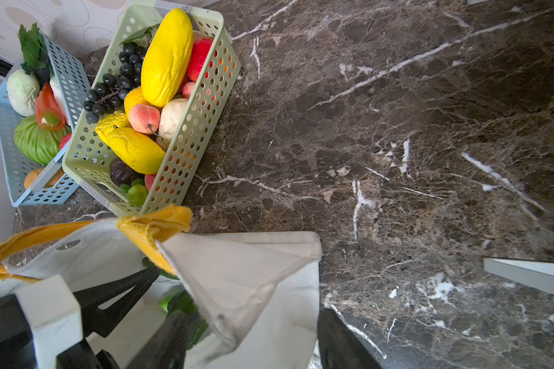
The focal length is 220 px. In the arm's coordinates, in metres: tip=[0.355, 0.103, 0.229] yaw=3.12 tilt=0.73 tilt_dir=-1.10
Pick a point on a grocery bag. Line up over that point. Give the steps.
Grocery bag: at (264, 301)
Going straight down, the gripper lands at: (312, 263)
Offset right in the image ≈ -0.007 m
Offset up in the image ≈ -0.002 m
Image right, in the arm's axes = (cos(yaw), sin(yaw)) = (cos(3.12), sin(3.12)) = (-1.000, 0.022)
Image up, in the arm's axes = (-sin(yaw), cos(yaw)) = (-0.022, -1.000)
Move = offset right * image right + offset up * image up = -0.007 * (-1.000, 0.022) + (-0.002) * (-0.022, -1.000) = (0.007, 0.002) m
New position = tip + move = (0.355, 0.103) + (0.007, 0.002) = (0.362, 0.105) m
Distance to move = sqrt(0.007^2 + 0.002^2) = 0.007 m
Lined up before moving (within 0.02 m)? 0.007 < 0.02, so yes
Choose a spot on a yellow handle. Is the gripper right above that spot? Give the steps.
Yellow handle: at (43, 236)
Going straight down, the gripper lands at: (312, 263)
Offset right in the image ≈ -0.245 m
Offset up in the image ≈ 0.033 m
Image right, in the arm's axes = (cos(yaw), sin(yaw)) = (cos(3.12), sin(3.12)) = (-1.000, 0.022)
Image up, in the arm's axes = (-sin(yaw), cos(yaw)) = (-0.022, -1.000)
Move = offset right * image right + offset up * image up = -0.245 * (-1.000, 0.022) + 0.033 * (-0.022, -1.000) = (0.244, -0.038) m
New position = tip + move = (0.355, 0.103) + (0.244, -0.038) = (0.599, 0.065) m
Distance to move = sqrt(0.244^2 + (-0.038)^2) = 0.247 m
Lined up (within 0.02 m)? 0.247 >= 0.02, so no
